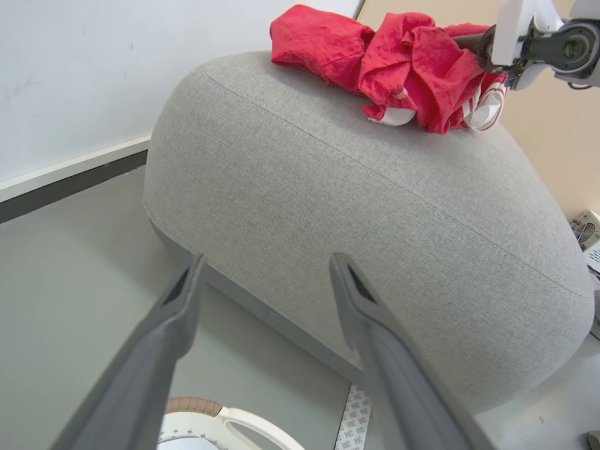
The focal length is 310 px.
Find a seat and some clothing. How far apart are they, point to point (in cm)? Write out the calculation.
Seat: at (360, 206), depth: about 30.8 cm
Clothing: at (410, 69), depth: about 30.0 cm
Difference in the image plane: about 14.6 cm
Depth difference = 30.8 - 30.0 = 0.8 cm
Straight-line distance = sqrt(difference in the image plane^2 + depth difference^2) = sqrt(14.6^2 + 0.8^2) = 14.6 cm
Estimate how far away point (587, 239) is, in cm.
126.8
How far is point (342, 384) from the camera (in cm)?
49.2
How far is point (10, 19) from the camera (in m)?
0.341
